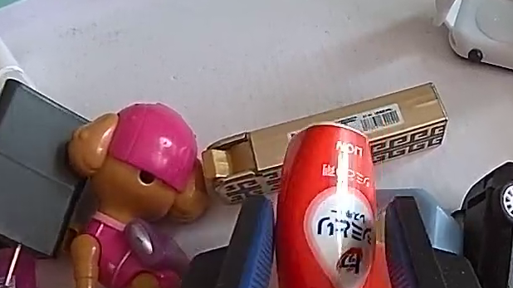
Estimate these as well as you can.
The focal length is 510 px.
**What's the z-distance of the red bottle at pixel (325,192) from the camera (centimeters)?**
10.9 cm

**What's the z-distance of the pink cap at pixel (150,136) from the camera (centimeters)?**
15.1 cm

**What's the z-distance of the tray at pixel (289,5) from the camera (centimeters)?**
23.0 cm

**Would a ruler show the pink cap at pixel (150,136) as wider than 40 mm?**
No

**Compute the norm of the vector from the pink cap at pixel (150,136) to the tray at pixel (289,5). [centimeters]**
10.2 cm

